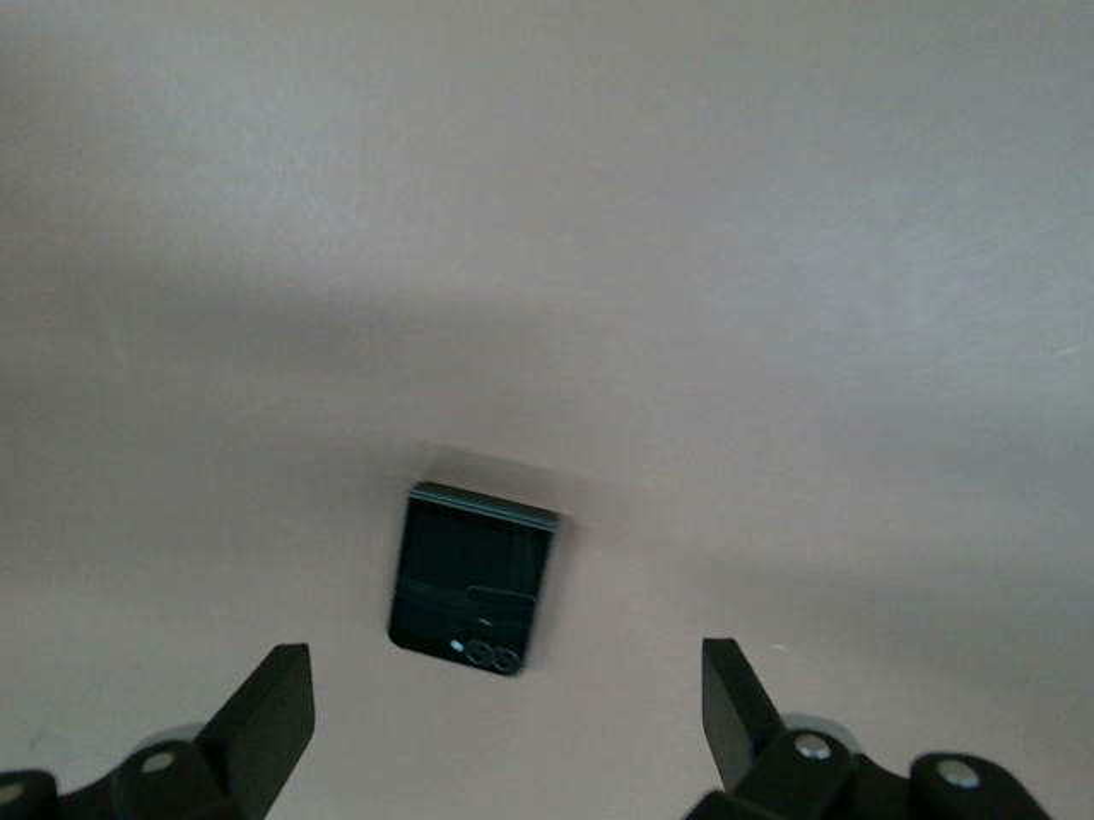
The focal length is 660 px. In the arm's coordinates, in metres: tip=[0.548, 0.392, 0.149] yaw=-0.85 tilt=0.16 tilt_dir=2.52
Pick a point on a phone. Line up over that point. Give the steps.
Phone: pixel (469, 579)
Spot straight below the gripper: (573, 490)
Error right in the image: about -0.048 m
Error up in the image: about -0.041 m
Image right, in the arm's axes = (cos(yaw), sin(yaw)) = (cos(-0.85), sin(-0.85)) = (0.660, -0.751)
Image up, in the arm's axes = (-sin(yaw), cos(yaw)) = (0.751, 0.660)
Move = error right * image right + error up * image up = -0.048 * (0.660, -0.751) + (-0.041) * (0.751, 0.660) = (-0.062, 0.009) m
Goal = tip + move = (0.548, 0.392) + (-0.062, 0.009) = (0.486, 0.401) m
Distance to move = sqrt((-0.062)^2 + 0.009^2) = 0.063 m
Lined up before the move (within 0.02 m)? 0.063 >= 0.02, so no
